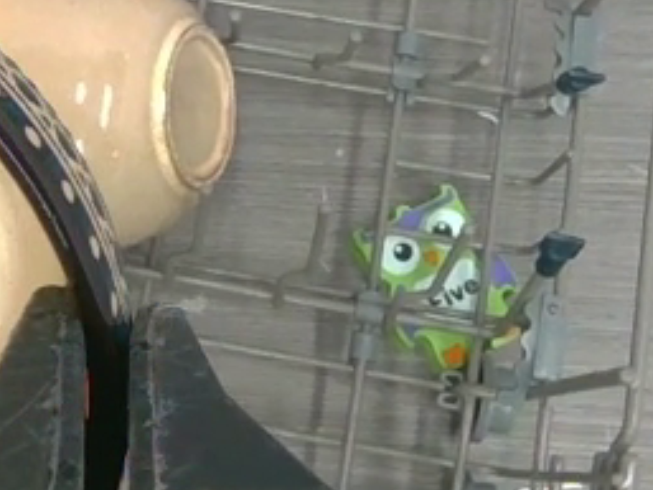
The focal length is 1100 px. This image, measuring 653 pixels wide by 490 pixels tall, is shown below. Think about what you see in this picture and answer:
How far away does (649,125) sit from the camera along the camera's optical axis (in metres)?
0.515

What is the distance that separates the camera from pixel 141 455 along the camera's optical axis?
92mm

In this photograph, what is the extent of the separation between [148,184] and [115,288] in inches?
9.72

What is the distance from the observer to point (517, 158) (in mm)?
506

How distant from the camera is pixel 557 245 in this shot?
0.374m

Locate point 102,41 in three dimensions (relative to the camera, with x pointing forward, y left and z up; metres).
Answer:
(0.360, 0.075, 0.068)

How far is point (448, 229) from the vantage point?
475 mm

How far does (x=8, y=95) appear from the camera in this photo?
118 millimetres

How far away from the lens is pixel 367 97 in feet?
1.648

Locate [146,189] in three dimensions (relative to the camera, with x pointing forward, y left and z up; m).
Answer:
(0.370, 0.062, 0.019)

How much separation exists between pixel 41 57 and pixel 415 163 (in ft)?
0.632

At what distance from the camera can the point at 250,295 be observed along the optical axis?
47.3 cm

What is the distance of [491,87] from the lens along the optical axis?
50.9cm

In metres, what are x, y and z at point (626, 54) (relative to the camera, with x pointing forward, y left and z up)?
(0.521, -0.132, 0.087)
